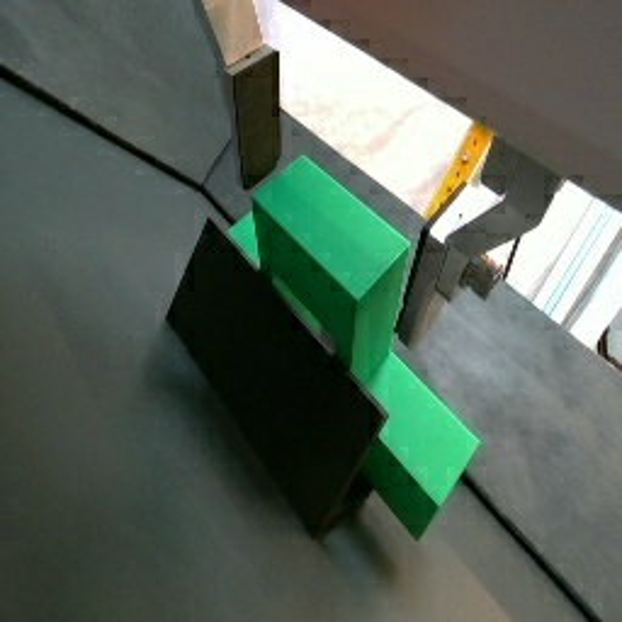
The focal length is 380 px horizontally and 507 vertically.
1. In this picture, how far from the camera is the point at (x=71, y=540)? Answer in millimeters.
94 millimeters.
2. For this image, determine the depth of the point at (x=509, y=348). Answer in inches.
15.9 inches.
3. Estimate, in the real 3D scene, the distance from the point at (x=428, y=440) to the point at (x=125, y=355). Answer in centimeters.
13.4 centimeters.
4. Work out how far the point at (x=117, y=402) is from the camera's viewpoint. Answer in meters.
0.139 meters.
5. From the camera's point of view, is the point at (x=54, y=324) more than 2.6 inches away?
Yes.
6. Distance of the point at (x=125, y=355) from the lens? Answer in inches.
6.4 inches.
